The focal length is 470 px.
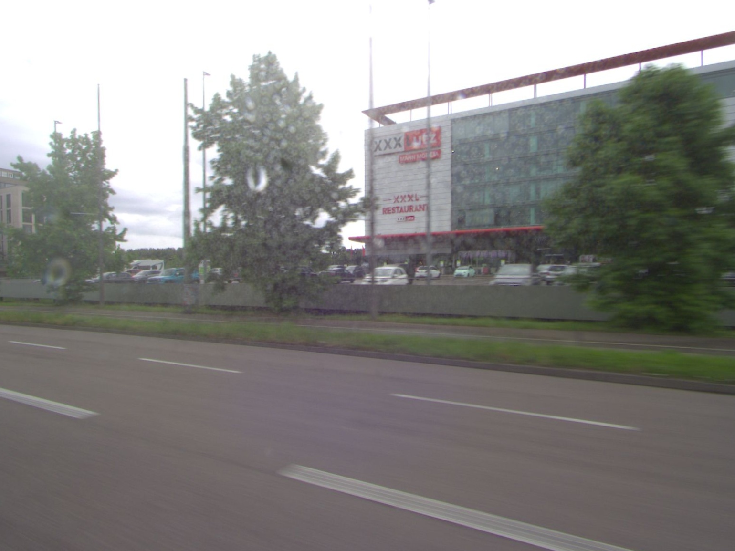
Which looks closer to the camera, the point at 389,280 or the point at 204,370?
the point at 204,370

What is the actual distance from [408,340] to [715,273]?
8.10 m

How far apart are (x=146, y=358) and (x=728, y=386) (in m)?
10.2

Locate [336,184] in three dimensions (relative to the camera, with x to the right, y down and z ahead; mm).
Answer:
(-1326, -3670, 19782)

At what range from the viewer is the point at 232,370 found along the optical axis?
8293mm

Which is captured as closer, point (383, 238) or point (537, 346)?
point (537, 346)

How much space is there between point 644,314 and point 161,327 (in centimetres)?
1321

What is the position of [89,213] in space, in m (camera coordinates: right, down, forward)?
(-16.23, -3.47, 26.46)

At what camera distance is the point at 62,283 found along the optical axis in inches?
1036

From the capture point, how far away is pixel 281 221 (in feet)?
60.6

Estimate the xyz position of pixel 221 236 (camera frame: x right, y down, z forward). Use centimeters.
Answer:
(-548, -140, 1730)

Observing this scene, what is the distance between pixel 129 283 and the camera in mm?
32366

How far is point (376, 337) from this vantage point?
424 inches

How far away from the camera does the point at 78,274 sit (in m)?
25.8

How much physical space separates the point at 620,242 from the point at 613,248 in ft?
5.64

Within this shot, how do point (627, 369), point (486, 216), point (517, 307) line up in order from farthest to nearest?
point (486, 216)
point (517, 307)
point (627, 369)

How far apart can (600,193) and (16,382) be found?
1294 centimetres

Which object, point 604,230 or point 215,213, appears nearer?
point 604,230

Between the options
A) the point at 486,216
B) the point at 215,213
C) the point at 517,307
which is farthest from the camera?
the point at 486,216

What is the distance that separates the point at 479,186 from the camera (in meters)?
74.1

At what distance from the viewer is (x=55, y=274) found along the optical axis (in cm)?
2638

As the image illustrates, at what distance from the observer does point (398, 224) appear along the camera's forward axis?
80200 mm

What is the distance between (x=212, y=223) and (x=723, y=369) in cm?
1517
